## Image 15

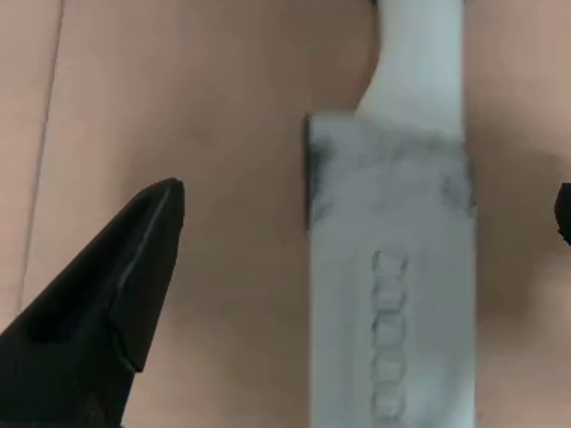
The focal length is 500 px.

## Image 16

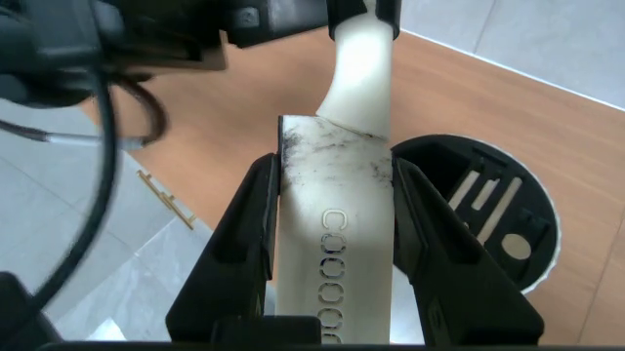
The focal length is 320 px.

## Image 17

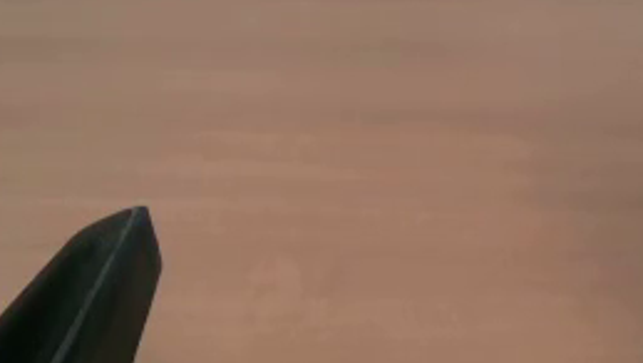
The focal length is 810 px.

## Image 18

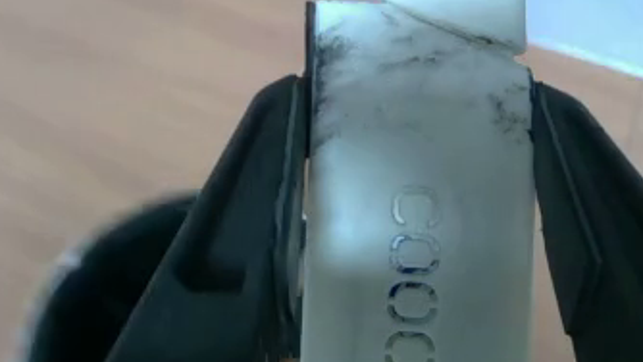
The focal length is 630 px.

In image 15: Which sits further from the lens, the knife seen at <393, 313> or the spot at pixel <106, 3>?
the spot at pixel <106, 3>
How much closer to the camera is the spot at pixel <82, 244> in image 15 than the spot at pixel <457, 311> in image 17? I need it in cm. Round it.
28cm
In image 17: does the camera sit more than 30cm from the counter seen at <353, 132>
yes
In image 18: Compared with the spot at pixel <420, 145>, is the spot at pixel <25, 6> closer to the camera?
no
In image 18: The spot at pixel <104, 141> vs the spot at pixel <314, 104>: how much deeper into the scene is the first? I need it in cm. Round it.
53cm
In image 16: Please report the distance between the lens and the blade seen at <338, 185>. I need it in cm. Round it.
12cm
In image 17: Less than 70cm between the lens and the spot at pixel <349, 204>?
yes
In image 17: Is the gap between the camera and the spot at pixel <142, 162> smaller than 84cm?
yes
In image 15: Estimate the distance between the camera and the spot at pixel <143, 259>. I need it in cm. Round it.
10cm
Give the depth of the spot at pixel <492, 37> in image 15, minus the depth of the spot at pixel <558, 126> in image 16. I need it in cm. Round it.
-40cm
